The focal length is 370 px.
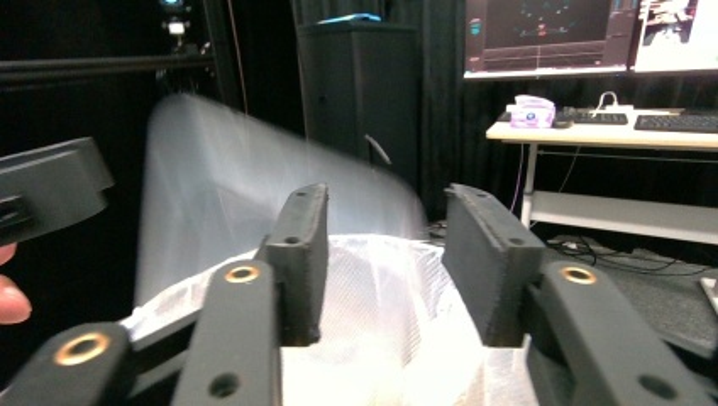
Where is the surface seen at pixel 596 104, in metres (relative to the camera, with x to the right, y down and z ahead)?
(1.068, -0.442, 1.637)

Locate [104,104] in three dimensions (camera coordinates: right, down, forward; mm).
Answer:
(-754, -293, 1083)

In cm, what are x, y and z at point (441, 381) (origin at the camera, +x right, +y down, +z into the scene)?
(6.1, 13.2, 26.9)

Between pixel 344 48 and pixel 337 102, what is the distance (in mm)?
210

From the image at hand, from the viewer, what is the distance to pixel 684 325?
4.670ft

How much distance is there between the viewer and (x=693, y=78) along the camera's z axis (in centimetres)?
144.7

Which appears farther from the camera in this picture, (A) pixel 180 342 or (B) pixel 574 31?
(B) pixel 574 31

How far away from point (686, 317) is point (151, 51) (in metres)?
2.25

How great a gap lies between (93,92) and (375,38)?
1020 millimetres

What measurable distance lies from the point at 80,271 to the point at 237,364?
4.361ft

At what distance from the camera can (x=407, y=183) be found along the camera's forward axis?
6.674 ft

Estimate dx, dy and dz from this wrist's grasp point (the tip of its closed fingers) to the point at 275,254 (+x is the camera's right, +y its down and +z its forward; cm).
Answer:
(-2.6, 0.4, -3.6)

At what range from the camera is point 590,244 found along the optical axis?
1.93 m

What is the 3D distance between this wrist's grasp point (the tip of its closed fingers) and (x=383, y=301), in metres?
0.19

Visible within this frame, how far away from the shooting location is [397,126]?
1.82 metres

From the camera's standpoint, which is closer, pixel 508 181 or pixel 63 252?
pixel 63 252

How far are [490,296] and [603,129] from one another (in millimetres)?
1426

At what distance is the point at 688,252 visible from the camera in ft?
5.74

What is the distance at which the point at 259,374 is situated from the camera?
5.0 cm

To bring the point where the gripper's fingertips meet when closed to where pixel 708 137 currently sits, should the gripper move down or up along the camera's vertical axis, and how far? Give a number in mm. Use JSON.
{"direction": "up", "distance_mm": 193}

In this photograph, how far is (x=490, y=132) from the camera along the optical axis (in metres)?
1.32

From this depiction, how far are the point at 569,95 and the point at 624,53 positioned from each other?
1.013 ft

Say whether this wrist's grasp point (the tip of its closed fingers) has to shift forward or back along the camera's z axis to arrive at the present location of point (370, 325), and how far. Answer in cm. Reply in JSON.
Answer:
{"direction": "forward", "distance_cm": 18.6}

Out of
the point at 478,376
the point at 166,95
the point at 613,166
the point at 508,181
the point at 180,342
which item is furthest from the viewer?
the point at 508,181

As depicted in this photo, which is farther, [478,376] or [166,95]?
[166,95]

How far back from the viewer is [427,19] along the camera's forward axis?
191.8 centimetres

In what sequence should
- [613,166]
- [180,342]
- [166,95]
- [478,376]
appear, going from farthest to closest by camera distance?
1. [613,166]
2. [166,95]
3. [478,376]
4. [180,342]
